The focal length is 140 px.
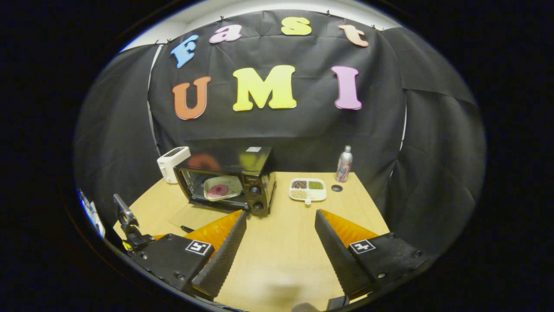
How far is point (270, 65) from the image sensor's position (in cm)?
63.2

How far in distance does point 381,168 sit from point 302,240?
800 millimetres

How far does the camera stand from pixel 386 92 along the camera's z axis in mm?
576

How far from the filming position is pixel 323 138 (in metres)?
0.767

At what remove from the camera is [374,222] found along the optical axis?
35.4cm

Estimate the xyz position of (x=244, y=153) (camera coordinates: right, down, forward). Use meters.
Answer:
(-0.131, -0.024, 0.521)

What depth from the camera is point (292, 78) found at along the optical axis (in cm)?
65.4

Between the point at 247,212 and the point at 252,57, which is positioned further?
the point at 252,57

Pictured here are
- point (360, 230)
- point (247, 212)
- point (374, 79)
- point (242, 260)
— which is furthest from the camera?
point (374, 79)

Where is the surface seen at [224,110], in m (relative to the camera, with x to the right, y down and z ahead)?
(-0.330, -0.337, 0.756)

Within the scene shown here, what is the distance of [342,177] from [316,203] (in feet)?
0.720

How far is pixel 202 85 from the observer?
27.08 inches

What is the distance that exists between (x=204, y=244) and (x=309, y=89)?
31.93 inches

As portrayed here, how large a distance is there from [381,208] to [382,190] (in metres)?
0.165

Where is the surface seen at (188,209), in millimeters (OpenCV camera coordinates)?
(-387, 243, 463)

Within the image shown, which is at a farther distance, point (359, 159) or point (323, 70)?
point (359, 159)

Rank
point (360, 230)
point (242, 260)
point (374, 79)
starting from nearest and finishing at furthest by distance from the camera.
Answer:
1. point (360, 230)
2. point (242, 260)
3. point (374, 79)

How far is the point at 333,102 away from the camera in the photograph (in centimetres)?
67.5

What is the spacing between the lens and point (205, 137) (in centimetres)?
84.1

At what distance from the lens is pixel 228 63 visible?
61.8 cm

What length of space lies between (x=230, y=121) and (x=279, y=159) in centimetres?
40.4

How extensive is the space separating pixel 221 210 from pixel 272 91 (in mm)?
717

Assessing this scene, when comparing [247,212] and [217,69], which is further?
[217,69]
